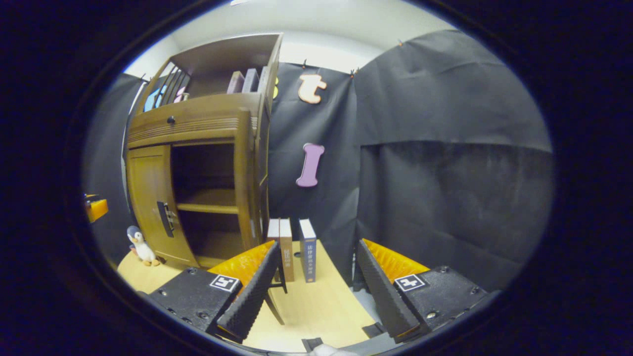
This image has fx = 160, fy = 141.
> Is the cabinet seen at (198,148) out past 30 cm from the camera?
Yep.
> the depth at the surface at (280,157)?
The surface at (280,157) sits about 94.5 cm away.
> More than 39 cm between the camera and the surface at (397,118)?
Yep.
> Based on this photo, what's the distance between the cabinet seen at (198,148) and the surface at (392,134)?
Roughly 99.7 cm.
